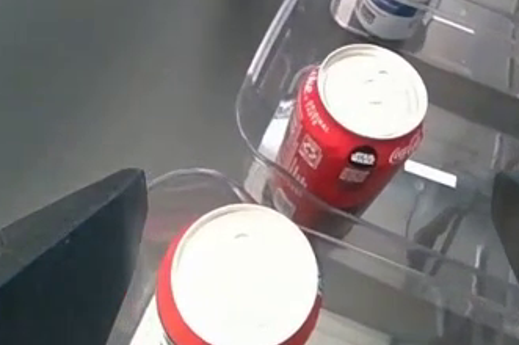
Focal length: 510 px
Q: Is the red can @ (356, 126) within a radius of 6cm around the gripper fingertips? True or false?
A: false
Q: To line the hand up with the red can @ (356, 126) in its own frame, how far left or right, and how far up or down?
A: 2.4cm right / 3.3cm down
